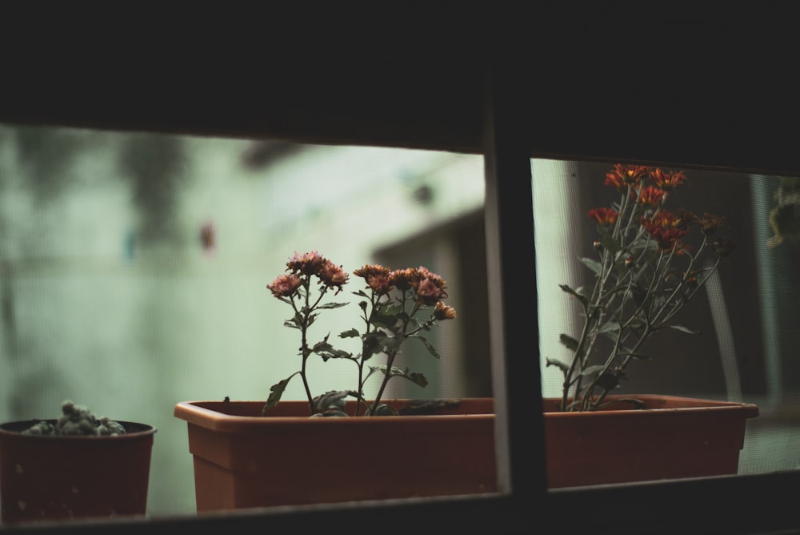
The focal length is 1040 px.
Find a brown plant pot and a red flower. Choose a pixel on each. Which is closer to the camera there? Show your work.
Brown plant pot: pixel (442, 448), depth: about 83.2 cm
Red flower: pixel (665, 230), depth: about 95.3 cm
Comparison: 83.2 < 95.3
Answer: brown plant pot
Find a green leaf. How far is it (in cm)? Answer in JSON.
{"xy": [402, 374], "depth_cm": 88.2}
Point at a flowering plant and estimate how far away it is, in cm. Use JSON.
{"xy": [635, 279], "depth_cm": 98.7}
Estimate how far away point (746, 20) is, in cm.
91.9
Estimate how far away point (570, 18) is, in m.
0.86
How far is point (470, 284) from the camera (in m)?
0.93
